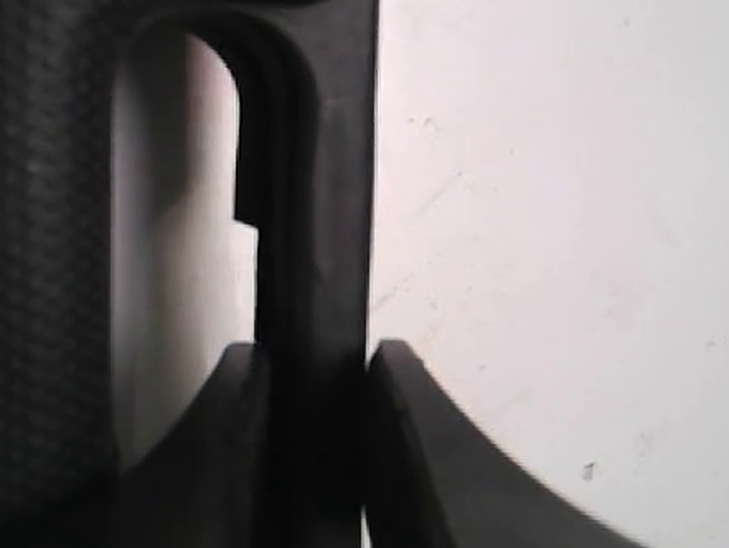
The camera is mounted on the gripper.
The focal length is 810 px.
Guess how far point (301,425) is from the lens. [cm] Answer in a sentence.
The distance between the lens and point (301,425) is 10.4 centimetres.
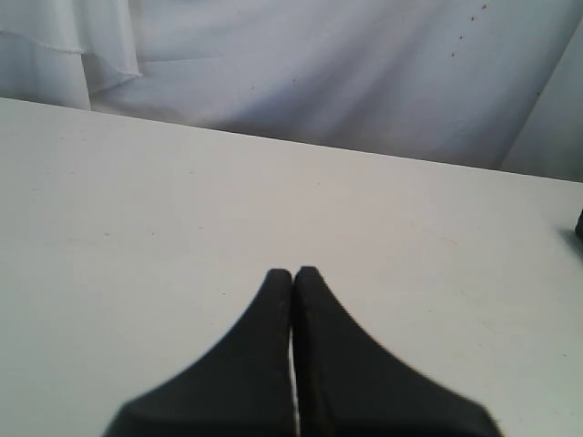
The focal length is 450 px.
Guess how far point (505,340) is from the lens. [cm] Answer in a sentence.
The distance between the lens and point (505,340) is 39.5 centimetres.
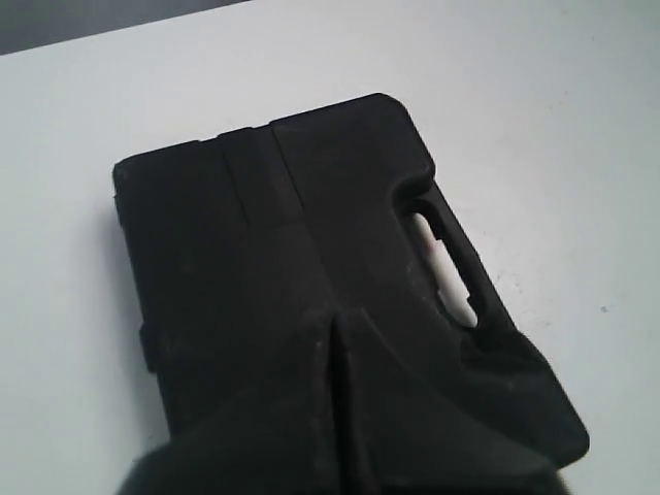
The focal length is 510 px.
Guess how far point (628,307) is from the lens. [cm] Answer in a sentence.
The distance between the lens and point (628,307) is 36.8 centimetres.
